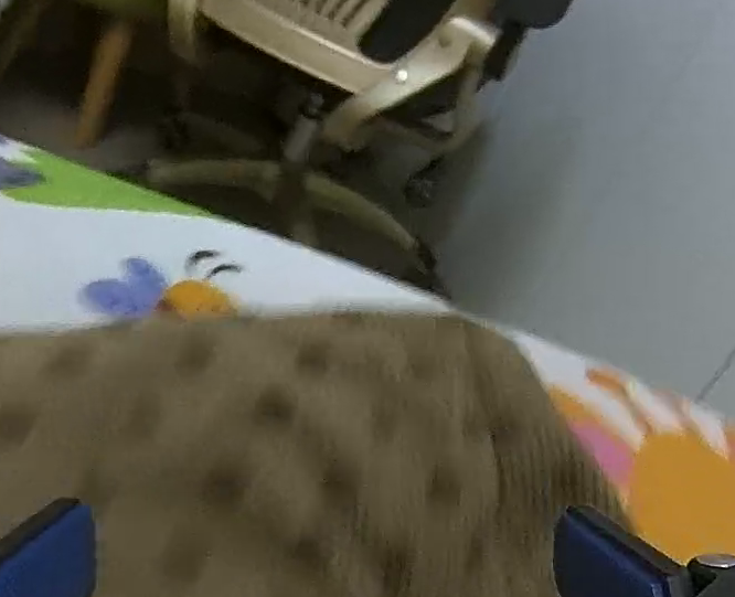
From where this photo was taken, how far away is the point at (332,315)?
0.210 meters
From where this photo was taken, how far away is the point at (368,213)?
1.362 meters
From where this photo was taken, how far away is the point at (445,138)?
1.117 meters
